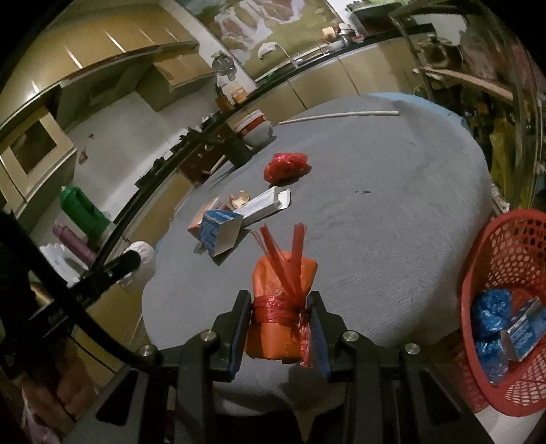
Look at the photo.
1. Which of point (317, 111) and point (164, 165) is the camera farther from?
Point (164, 165) is the farther one.
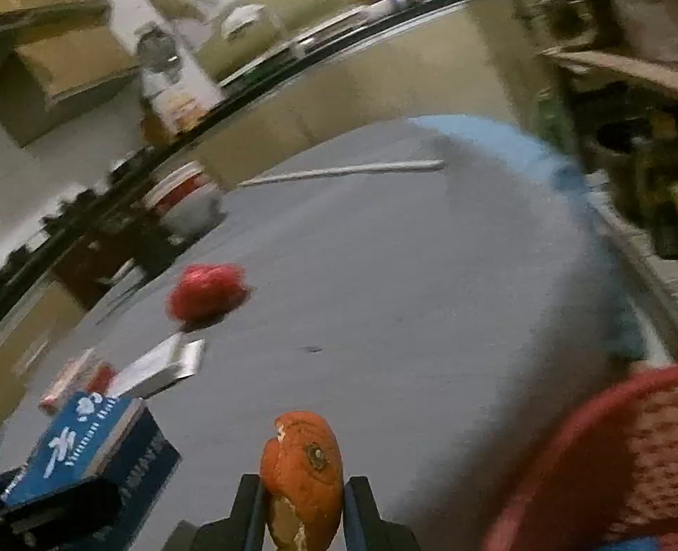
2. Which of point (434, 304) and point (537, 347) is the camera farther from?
Point (434, 304) is the farther one.
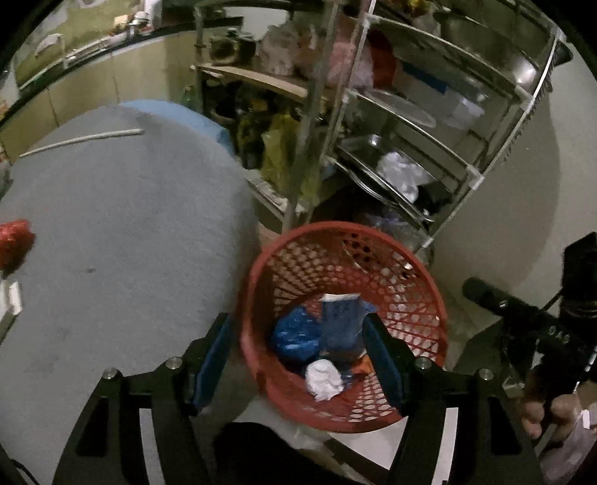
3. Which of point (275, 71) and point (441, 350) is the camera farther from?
Point (275, 71) is the farther one.
